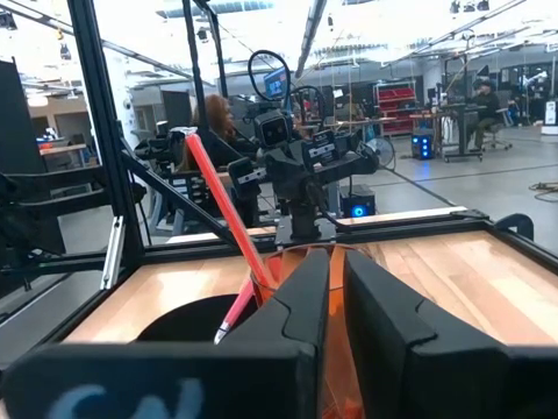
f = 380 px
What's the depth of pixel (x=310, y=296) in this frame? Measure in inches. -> around 2.9 inches
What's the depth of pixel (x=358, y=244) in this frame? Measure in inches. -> around 27.9 inches
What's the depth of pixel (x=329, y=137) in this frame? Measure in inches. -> around 25.0 inches
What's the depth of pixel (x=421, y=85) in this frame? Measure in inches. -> around 170.0 inches
